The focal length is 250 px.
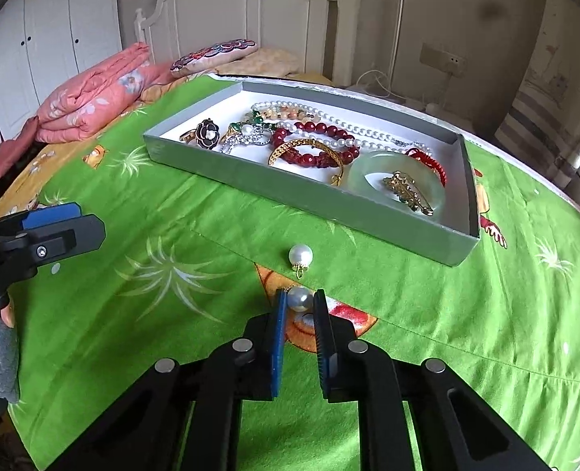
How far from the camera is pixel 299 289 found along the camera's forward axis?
124mm

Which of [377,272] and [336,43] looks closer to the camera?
[377,272]

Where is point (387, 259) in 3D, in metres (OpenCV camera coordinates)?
(0.060, 0.015, 0.146)

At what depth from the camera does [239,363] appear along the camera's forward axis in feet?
0.226

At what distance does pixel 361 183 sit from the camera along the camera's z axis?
0.543 feet

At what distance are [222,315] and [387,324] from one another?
0.286ft

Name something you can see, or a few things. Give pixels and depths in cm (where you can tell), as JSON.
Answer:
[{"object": "grey tray", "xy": [297, 188], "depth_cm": 15.6}, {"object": "folded pink quilt", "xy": [94, 90]}, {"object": "patterned pillow", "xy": [215, 52], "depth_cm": 71.6}, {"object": "jade bangle", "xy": [371, 165]}, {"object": "pearl earring", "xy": [300, 297], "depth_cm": 12.1}]

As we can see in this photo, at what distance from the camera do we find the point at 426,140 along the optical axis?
23.4 cm

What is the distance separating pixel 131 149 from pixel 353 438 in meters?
0.329

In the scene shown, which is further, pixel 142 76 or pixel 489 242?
pixel 142 76

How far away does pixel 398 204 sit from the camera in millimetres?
147

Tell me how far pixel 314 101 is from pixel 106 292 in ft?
0.945

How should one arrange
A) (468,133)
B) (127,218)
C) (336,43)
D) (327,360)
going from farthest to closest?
(336,43), (468,133), (127,218), (327,360)

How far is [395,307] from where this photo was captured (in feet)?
0.413

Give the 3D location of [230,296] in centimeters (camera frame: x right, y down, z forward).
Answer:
(-3.3, 3.3, 13.1)

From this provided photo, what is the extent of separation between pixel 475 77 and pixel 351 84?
0.517 m

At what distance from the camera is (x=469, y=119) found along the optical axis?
71.3cm

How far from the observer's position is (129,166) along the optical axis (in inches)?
8.48
